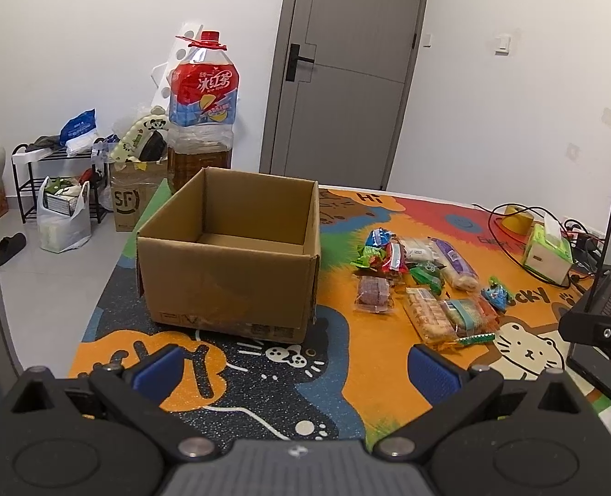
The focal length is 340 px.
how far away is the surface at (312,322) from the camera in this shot Maybe 0.357 m.
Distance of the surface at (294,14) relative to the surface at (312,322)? They're about 1.917 m apart.
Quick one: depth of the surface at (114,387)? Somewhere near 0.075 m.
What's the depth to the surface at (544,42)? Roughly 0.901 m.
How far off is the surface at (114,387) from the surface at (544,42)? Somewhere around 1.534 m.
